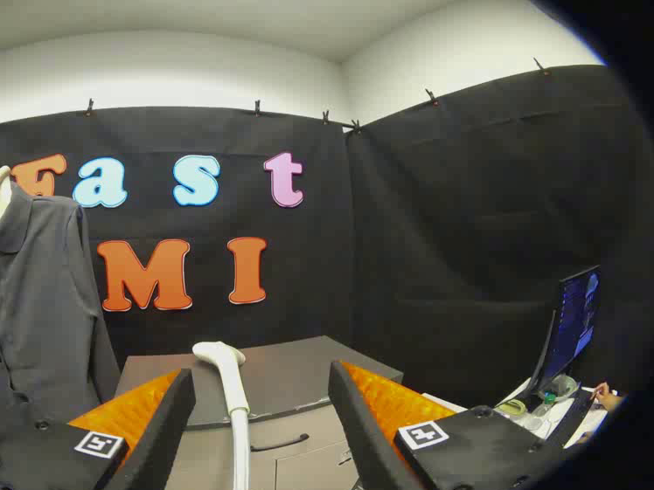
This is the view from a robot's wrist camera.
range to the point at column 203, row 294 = 44.2 inches
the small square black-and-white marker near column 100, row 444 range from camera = 1.7 inches
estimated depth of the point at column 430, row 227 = 47.8 inches
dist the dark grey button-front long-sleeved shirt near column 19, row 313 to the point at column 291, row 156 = 53.8 inches
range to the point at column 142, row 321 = 38.0 inches
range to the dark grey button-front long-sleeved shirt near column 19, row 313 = 10.5 inches
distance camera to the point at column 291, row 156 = 55.3 inches
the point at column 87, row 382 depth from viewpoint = 12.7 inches
